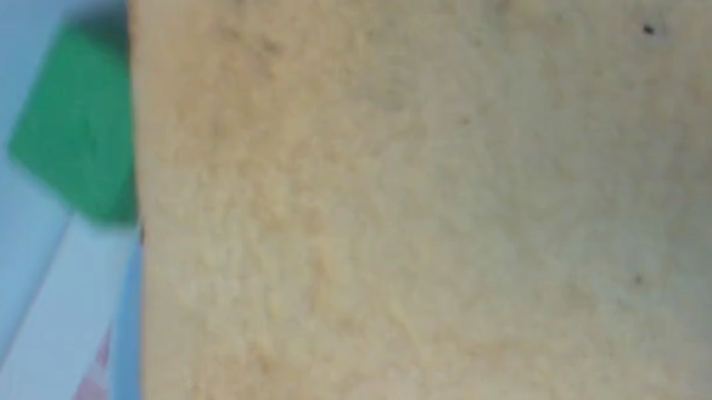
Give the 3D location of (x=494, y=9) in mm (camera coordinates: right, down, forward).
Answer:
(15, -21, 120)

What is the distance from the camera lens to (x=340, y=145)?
0.13 metres

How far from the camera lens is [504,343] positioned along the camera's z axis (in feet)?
0.40

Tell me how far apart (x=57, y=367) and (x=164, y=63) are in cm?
19.1

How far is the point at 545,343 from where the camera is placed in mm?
121

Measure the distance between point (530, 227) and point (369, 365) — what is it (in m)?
0.03

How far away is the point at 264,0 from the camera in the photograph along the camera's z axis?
0.13m

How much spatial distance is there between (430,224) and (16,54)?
0.576ft

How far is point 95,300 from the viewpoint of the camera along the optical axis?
298 mm

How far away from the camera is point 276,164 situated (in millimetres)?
132

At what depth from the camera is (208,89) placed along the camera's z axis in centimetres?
13.4

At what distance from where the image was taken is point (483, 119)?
0.12 m

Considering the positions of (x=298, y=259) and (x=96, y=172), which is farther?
(x=96, y=172)

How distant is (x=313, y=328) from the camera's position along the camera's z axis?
13.1 cm

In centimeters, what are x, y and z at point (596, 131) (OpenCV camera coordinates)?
(2.6, -0.7, 11.7)

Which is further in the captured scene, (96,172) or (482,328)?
(96,172)

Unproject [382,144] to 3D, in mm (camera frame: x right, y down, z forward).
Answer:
(3, -6, 127)

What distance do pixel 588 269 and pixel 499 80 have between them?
0.075 feet

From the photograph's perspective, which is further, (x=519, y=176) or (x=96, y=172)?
(x=96, y=172)

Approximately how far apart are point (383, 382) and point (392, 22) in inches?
1.64
